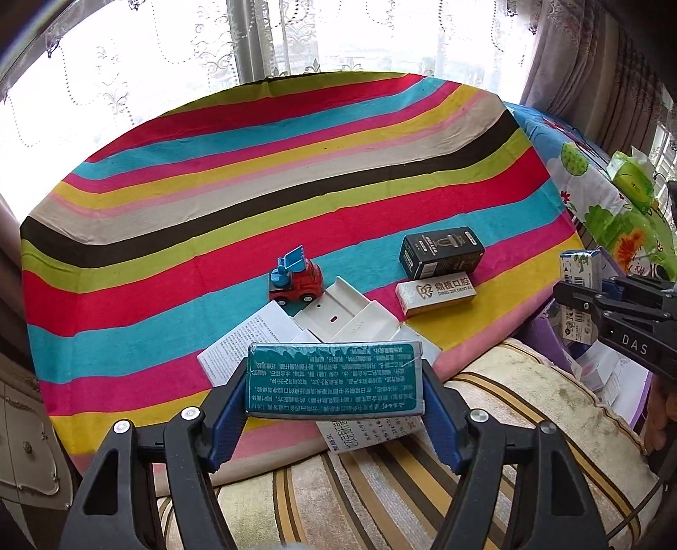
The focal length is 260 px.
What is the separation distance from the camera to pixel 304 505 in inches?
5.06

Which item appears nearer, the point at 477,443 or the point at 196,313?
the point at 477,443

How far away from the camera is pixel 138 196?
0.35 m

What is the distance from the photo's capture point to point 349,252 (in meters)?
0.29

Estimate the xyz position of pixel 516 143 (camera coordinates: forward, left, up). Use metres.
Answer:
(0.346, -0.348, 0.285)

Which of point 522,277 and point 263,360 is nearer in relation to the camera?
point 263,360

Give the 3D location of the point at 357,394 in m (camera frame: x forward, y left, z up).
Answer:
(0.092, -0.009, -0.038)

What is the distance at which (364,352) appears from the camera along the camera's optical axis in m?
0.10

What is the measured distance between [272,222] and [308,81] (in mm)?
419

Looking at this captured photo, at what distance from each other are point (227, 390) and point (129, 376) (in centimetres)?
22.8

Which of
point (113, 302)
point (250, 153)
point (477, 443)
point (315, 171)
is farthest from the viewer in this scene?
point (250, 153)

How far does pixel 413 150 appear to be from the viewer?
1.420ft

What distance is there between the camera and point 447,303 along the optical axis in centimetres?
23.9

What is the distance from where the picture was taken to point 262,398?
0.09 metres

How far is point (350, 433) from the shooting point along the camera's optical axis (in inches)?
5.92

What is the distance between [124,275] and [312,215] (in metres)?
0.28

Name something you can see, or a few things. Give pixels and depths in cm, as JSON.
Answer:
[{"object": "silver-white dental carton", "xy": [436, 292], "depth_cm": 24.0}, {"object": "black rectangular carton", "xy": [442, 250], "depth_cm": 24.0}, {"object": "striped multicoloured cloth", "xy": [254, 178], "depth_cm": 39.6}, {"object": "blue scoop", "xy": [291, 263], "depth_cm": 23.5}]

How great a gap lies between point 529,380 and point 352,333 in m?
0.15
